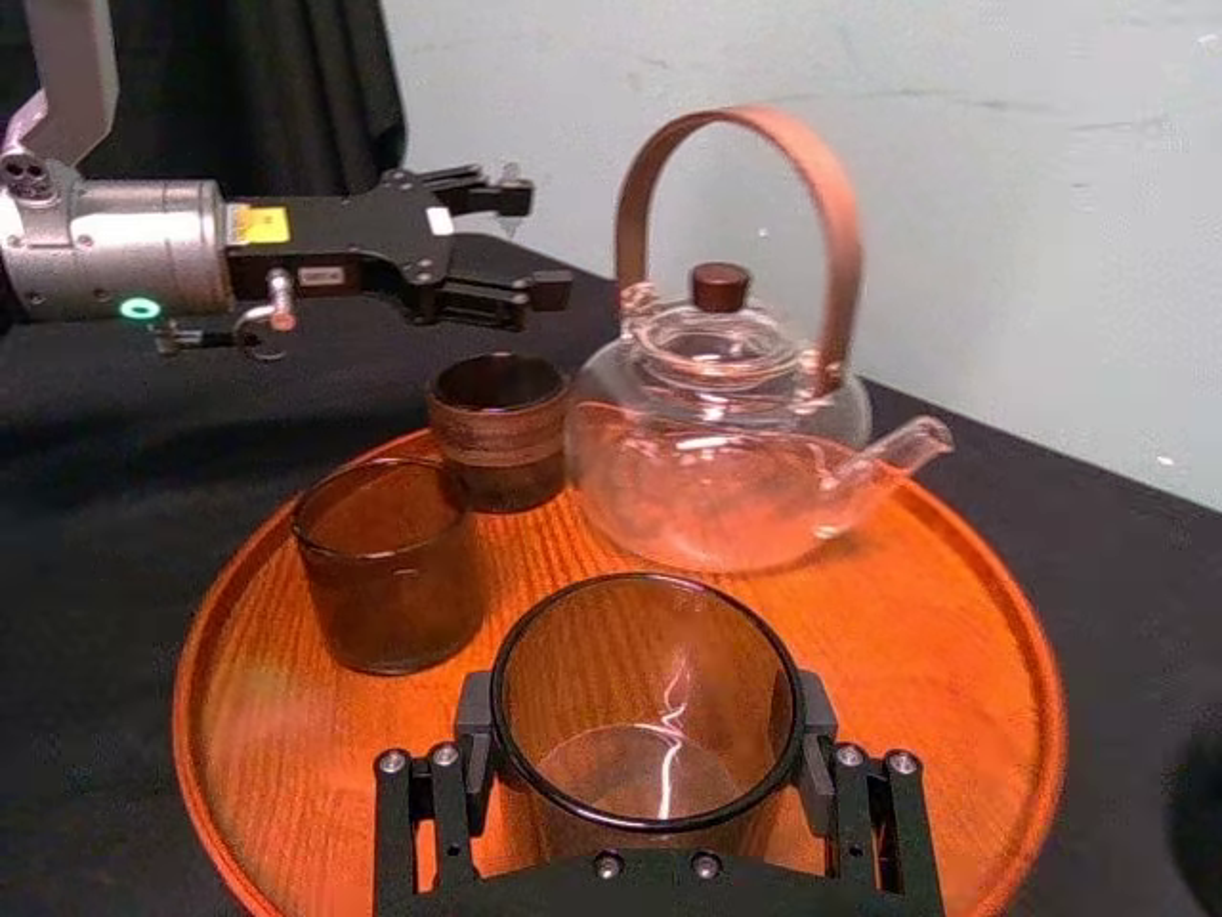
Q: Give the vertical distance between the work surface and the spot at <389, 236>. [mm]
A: 134 mm.
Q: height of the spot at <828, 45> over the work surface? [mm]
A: 203 mm.
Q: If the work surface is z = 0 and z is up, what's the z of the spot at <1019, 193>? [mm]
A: 133 mm.
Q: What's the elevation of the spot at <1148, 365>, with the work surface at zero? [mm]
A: 59 mm.
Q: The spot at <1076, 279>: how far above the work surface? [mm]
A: 94 mm.
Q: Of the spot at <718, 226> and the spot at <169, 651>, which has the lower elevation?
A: The spot at <169, 651>.
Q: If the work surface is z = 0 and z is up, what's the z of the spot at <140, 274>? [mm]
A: 131 mm.
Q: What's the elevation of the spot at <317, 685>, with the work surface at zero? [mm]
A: 0 mm.
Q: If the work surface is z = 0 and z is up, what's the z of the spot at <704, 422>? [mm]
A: 75 mm.
